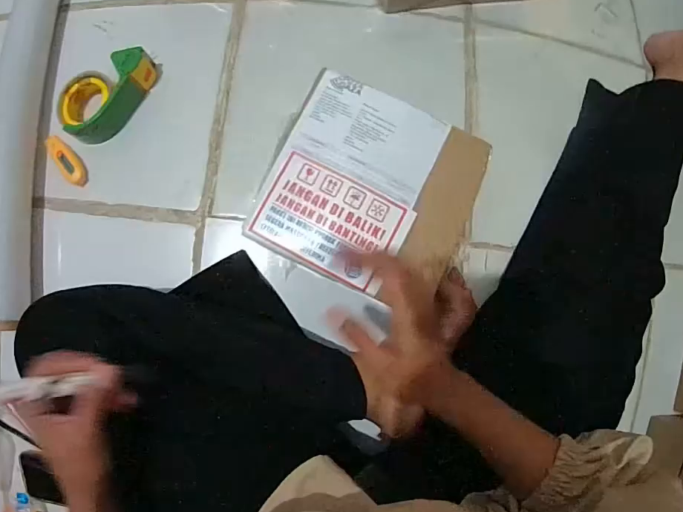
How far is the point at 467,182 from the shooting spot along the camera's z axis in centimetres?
46.3

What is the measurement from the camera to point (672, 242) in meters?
0.542

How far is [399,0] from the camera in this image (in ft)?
1.728

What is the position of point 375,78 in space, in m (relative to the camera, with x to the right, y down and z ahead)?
(0.045, -0.224, 0.552)

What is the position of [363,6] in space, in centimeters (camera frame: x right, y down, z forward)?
(3.5, -33.8, 55.7)

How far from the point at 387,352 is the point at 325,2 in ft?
1.560

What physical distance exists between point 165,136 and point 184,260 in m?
0.169

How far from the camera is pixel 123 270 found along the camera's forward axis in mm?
540

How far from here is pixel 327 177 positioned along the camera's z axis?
17.78 inches

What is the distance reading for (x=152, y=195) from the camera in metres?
0.560

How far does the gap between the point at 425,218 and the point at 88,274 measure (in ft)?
1.460

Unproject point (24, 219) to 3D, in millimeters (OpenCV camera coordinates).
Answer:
(-416, -44, 497)

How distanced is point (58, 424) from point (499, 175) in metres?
0.540

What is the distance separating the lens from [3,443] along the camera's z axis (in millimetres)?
492

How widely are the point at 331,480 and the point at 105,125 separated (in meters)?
0.489

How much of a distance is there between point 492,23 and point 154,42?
0.475m

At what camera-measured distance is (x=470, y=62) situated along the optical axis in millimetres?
556

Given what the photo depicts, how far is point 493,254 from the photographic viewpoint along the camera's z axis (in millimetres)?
541
